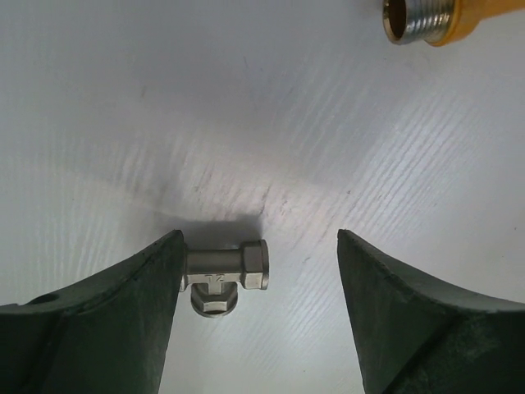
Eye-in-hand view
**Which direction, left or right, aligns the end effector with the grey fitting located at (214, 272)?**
left

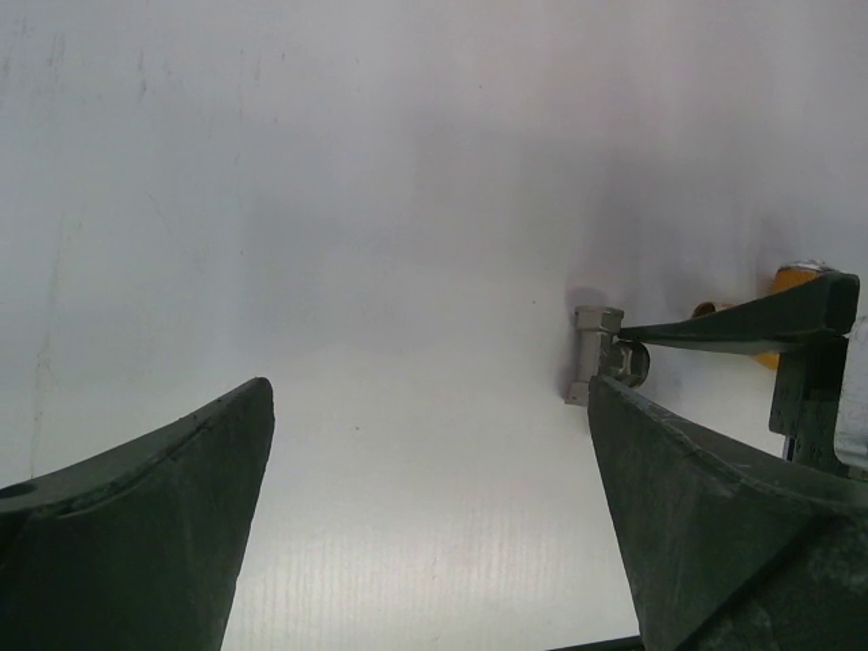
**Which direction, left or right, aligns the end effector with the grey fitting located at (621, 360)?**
right

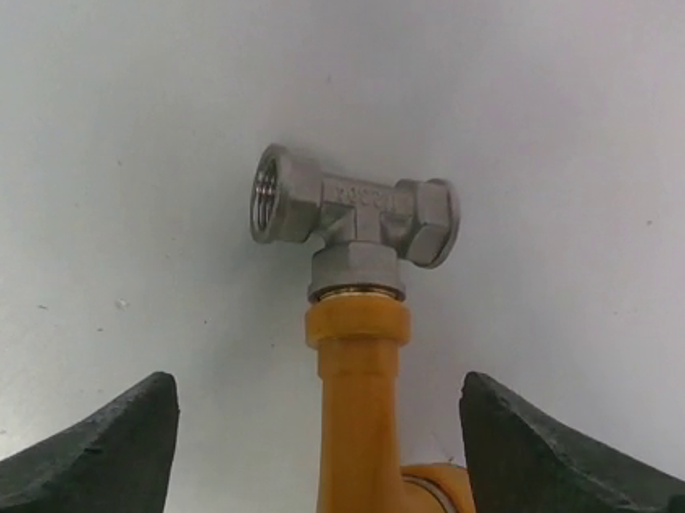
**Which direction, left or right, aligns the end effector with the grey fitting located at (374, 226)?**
right

